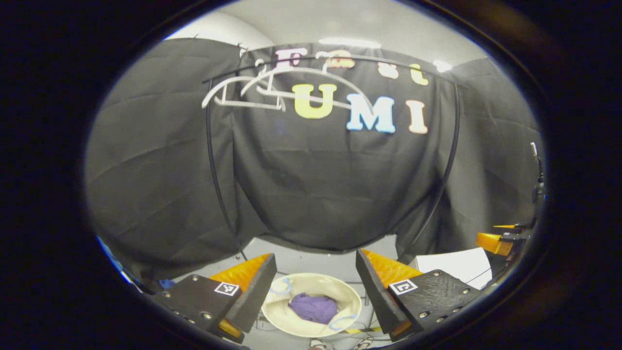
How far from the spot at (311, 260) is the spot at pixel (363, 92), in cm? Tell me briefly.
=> I'd say 155.0 centimeters.
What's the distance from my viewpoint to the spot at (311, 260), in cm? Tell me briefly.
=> Estimated at 115.0 centimeters.
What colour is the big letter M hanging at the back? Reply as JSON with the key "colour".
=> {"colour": "blue"}
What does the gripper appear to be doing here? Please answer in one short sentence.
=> It seems to be reaching toward a round container with cloth-like material inside.
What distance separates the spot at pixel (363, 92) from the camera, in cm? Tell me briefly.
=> I'd say 89.7 centimeters.
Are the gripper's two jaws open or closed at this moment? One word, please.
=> Open
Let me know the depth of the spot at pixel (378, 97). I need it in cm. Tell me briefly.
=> 88.7 centimeters or so.
